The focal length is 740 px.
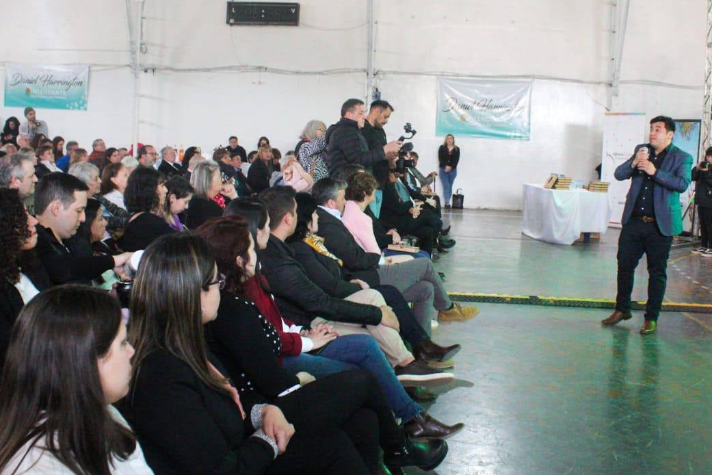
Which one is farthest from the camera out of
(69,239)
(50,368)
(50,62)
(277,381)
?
(50,62)

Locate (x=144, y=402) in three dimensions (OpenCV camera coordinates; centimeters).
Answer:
(-47, 36, 163)

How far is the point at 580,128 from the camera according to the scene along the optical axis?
13.3m

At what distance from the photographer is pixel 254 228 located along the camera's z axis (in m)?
2.76

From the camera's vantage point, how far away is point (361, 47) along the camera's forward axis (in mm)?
12936

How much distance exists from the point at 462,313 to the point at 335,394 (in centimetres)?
306

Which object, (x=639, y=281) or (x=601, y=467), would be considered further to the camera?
(x=639, y=281)

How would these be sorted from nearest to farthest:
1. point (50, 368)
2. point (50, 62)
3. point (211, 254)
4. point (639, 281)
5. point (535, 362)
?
point (50, 368), point (211, 254), point (535, 362), point (639, 281), point (50, 62)

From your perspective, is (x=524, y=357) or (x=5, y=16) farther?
(x=5, y=16)

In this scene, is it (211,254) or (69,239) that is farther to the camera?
(69,239)

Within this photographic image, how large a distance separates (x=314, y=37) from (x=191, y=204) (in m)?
8.99

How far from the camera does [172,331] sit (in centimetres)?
171

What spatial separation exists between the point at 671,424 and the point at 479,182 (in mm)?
10569

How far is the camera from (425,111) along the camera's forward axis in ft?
43.4

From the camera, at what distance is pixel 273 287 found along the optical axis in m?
3.04

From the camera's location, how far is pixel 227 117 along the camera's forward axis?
42.9 ft

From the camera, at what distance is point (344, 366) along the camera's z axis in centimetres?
267

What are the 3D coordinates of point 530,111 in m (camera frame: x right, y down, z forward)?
(3.10, -2.25, 13.22)

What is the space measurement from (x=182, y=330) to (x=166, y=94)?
12016 millimetres

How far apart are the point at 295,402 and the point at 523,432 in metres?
1.42

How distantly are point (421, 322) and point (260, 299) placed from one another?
192 centimetres

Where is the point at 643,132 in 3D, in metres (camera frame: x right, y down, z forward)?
(4.52, -1.66, 11.75)

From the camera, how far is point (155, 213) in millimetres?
3799
